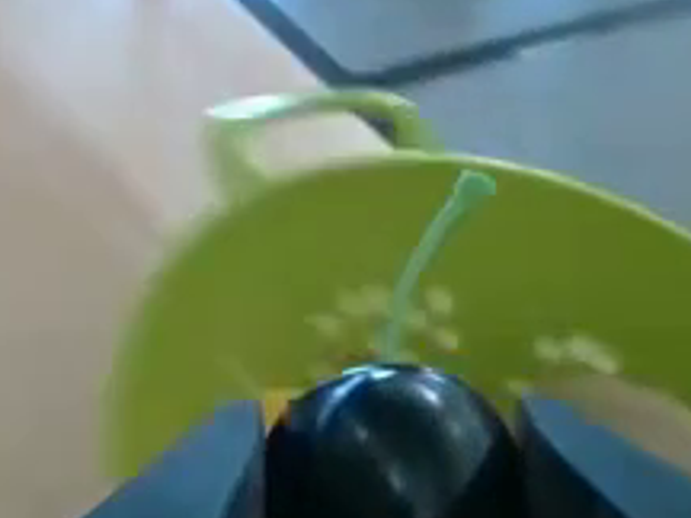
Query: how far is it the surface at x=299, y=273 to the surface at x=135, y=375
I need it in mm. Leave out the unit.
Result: 56
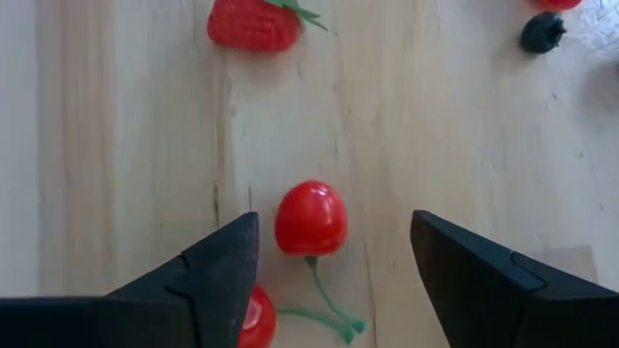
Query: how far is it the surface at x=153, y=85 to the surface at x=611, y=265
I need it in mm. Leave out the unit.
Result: 188
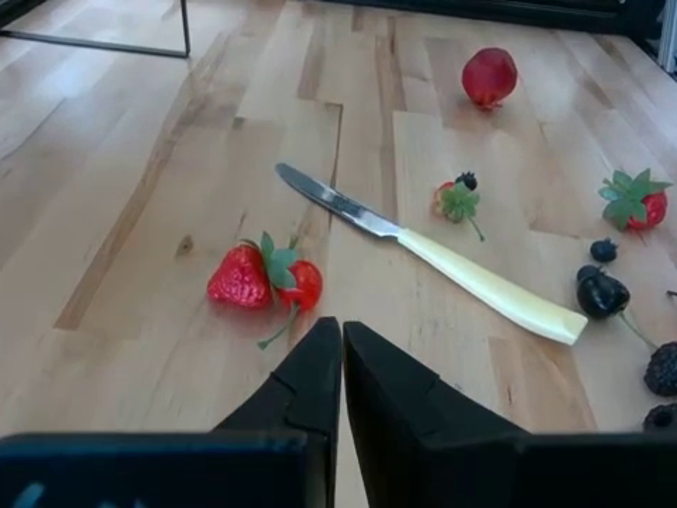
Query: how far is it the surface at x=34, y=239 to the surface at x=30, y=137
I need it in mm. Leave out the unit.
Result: 115
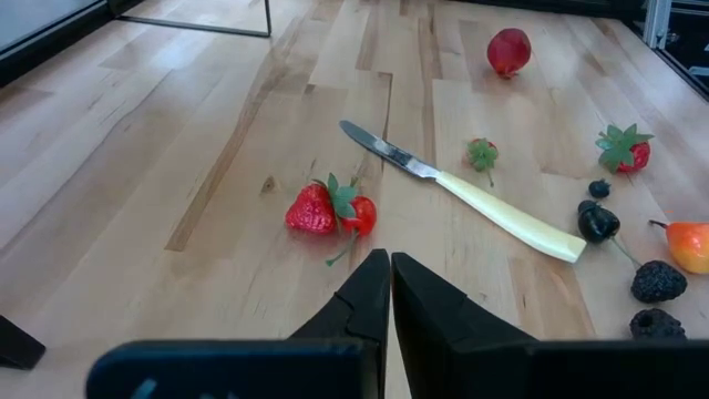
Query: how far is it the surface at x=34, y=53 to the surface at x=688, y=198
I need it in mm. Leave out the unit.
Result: 621
